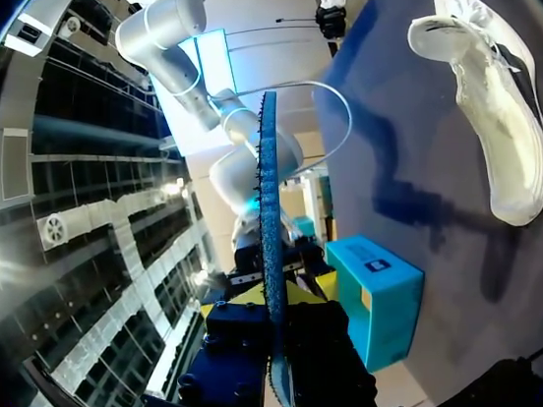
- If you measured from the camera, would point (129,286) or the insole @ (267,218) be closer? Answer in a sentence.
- For point (129,286) versus the insole @ (267,218), closer to the camera is the insole @ (267,218).
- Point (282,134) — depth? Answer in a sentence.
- Point (282,134) has a depth from the camera of 0.37 m.
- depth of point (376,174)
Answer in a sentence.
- From the viewpoint of this photo, point (376,174) is 0.52 m away.
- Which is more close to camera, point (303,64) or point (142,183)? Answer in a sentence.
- Point (303,64) and point (142,183) differ in depth, and the closer of them is point (303,64).
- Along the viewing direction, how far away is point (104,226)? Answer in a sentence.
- From where the picture was taken, point (104,226) is about 3.24 m away.
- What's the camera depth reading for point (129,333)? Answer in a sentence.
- Relative to the camera, point (129,333) sits at a depth of 2.88 m.
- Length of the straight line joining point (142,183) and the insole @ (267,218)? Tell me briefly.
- Straight-line distance, point (142,183) to the insole @ (267,218): 5.49 m.
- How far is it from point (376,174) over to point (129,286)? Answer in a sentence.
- The distance separating point (376,174) and point (129,286) is roughly 4.63 m.
